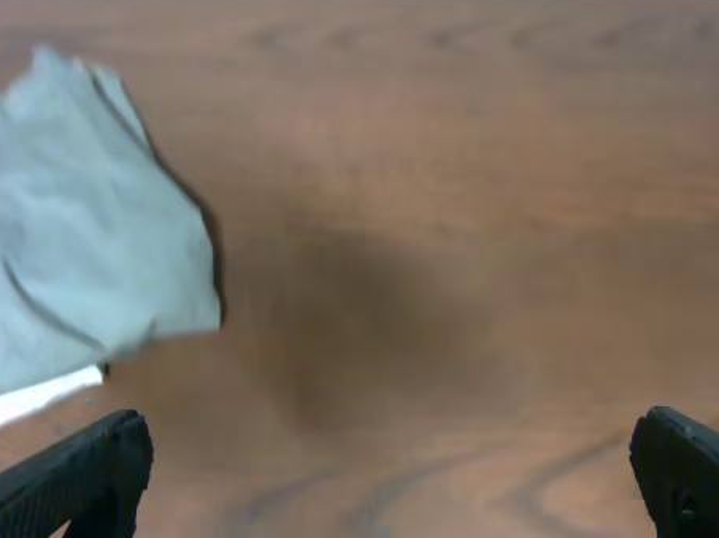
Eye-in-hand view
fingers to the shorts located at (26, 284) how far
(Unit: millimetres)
328 millimetres
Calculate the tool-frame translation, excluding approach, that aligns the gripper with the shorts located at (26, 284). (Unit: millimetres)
left by 234 millimetres, down by 89 millimetres
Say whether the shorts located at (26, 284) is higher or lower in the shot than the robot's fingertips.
higher
